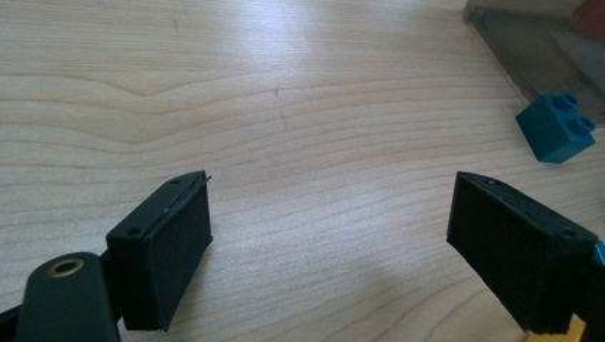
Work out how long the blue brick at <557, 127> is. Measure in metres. It's 0.034 m long.
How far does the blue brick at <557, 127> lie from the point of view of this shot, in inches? It's roughly 6.1 in from the lens.
